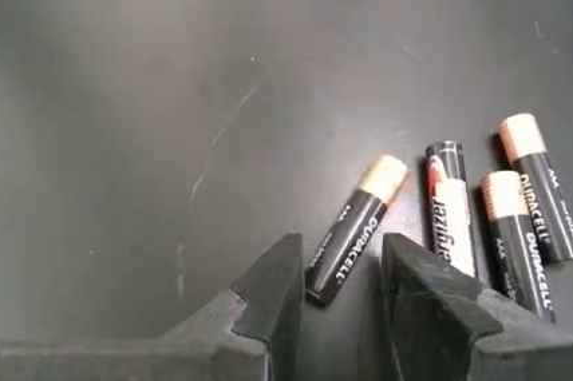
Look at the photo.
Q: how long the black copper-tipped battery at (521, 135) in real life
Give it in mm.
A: My estimate is 42 mm.
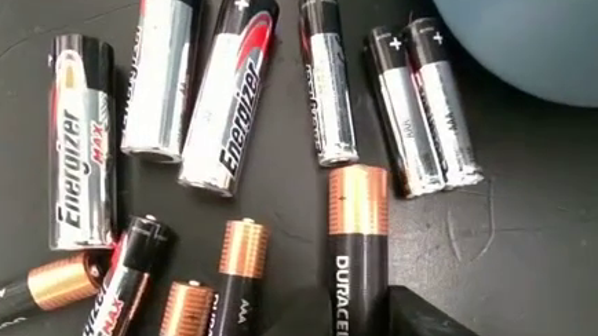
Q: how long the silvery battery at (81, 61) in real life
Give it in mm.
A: My estimate is 50 mm.
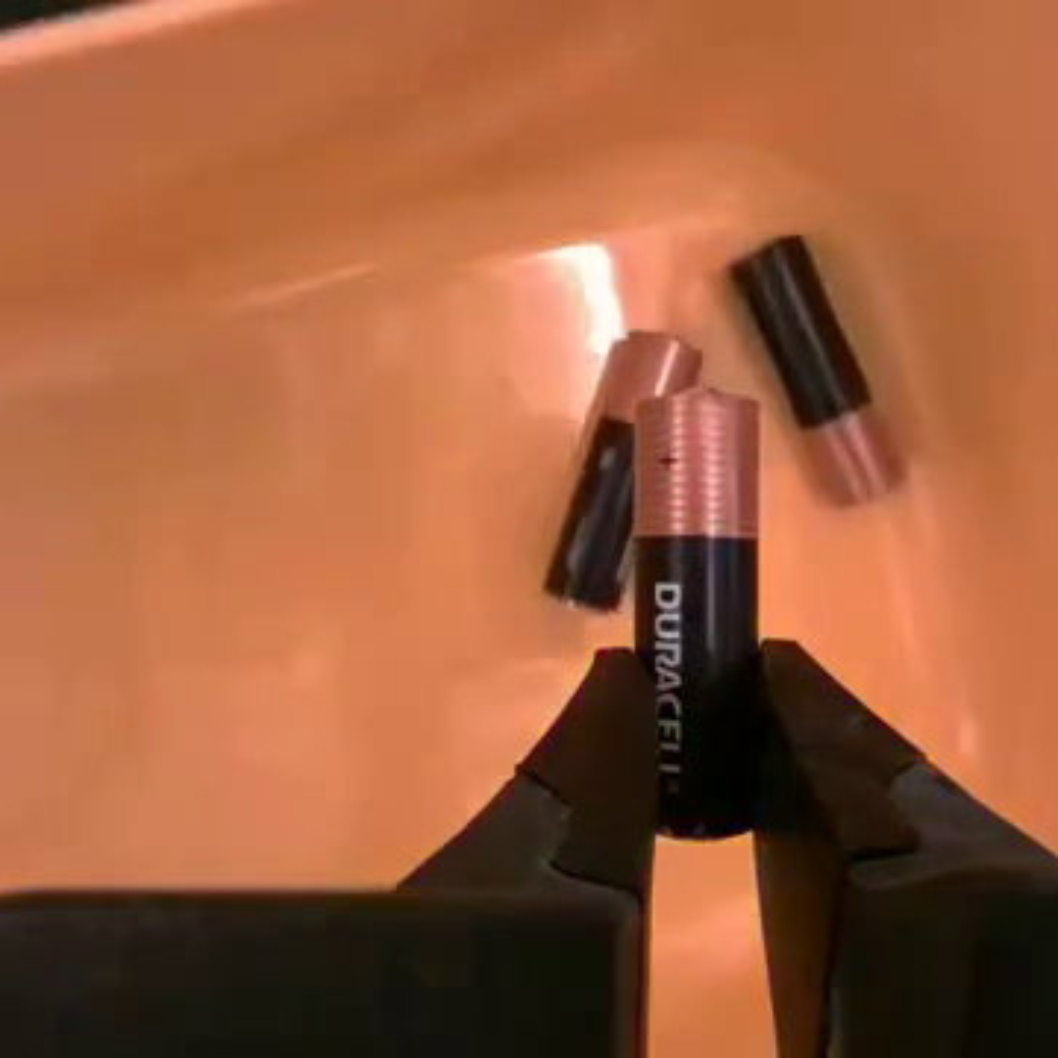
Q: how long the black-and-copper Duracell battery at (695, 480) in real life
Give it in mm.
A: My estimate is 46 mm.
